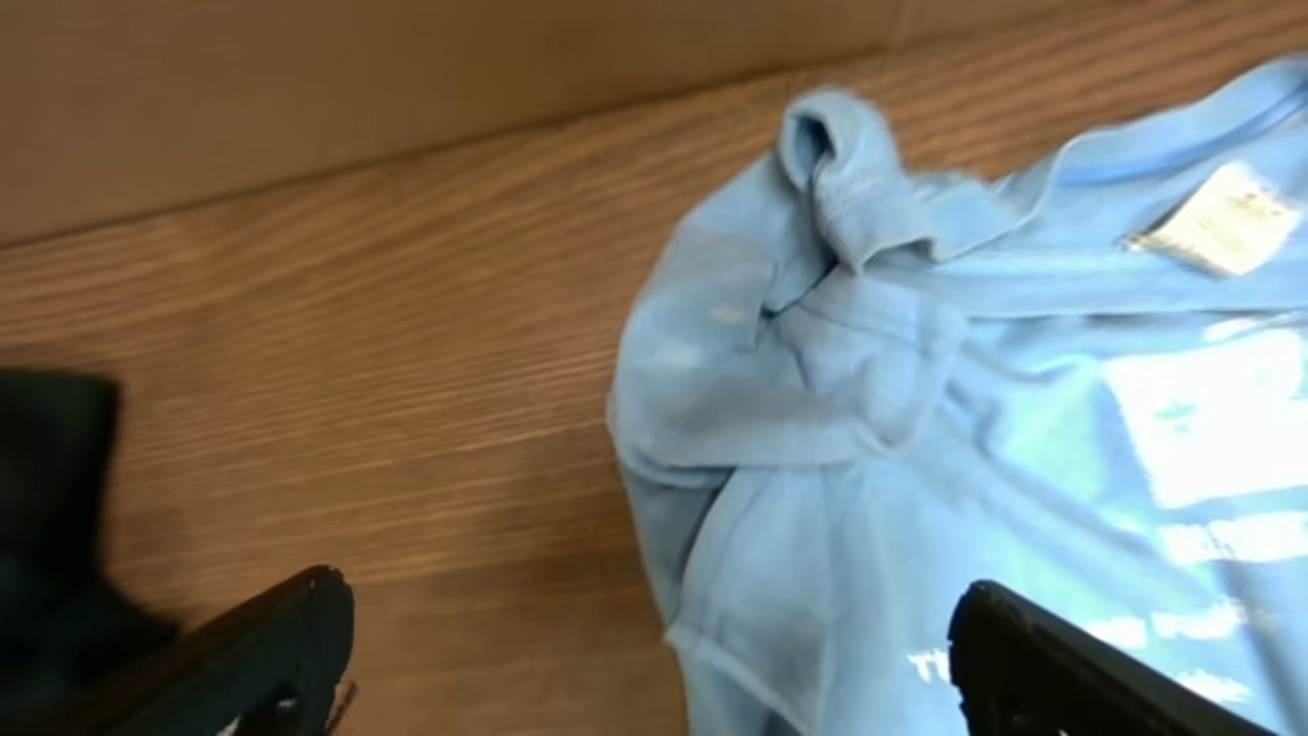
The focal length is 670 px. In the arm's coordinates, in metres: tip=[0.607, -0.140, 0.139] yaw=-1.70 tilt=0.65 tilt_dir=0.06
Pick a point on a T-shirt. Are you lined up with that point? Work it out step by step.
T-shirt: at (902, 375)
Spot straight below the gripper: (705, 540)
Offset right in the picture: about 0.060 m
Offset up in the picture: about 0.051 m
Picture right, in the arm's axes = (cos(yaw), sin(yaw)) = (cos(-1.70), sin(-1.70)) = (-0.129, -0.992)
Picture up, in the arm's axes = (-sin(yaw), cos(yaw)) = (0.992, -0.129)
Move = offset right * picture right + offset up * picture up = 0.060 * (-0.129, -0.992) + 0.051 * (0.992, -0.129) = (0.043, -0.066) m
Target = tip + move = (0.607, -0.140) + (0.043, -0.066) = (0.650, -0.206) m
Length of the move = sqrt(0.043^2 + (-0.066)^2) = 0.079 m
Lined up (within 0.02 m)? 0.079 >= 0.02, so no
